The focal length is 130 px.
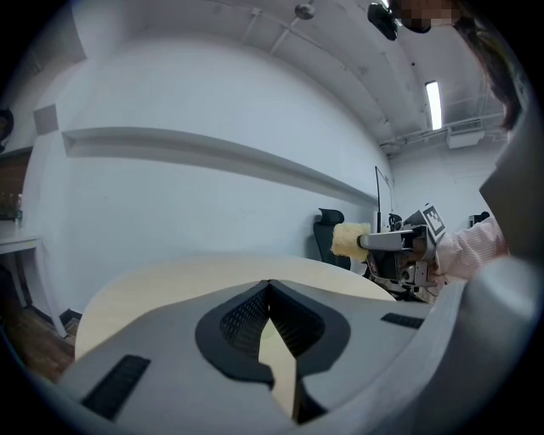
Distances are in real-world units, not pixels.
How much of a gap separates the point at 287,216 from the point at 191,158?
80.2 cm

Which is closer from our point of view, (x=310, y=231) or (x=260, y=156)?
(x=260, y=156)

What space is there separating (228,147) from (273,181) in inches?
15.96

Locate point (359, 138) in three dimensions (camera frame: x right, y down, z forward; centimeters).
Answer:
(140.9, -123.4, 160.2)

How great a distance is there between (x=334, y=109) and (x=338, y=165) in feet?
2.933

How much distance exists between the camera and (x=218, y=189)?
77.3 cm

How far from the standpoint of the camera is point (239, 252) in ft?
2.607

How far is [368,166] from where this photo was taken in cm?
166.1

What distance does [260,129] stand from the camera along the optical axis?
77.3 centimetres

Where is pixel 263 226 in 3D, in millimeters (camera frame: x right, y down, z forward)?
(-50, 77, 927)

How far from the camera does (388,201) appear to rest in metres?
1.500

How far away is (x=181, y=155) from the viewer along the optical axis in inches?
25.84

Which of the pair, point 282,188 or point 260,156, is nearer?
point 260,156

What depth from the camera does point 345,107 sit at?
4.874 feet

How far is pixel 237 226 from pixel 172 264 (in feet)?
1.471

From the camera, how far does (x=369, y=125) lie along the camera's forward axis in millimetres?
1768

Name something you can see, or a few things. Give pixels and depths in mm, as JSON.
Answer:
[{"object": "sponge", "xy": [348, 238], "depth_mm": 206}]

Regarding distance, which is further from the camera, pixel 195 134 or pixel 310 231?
pixel 310 231
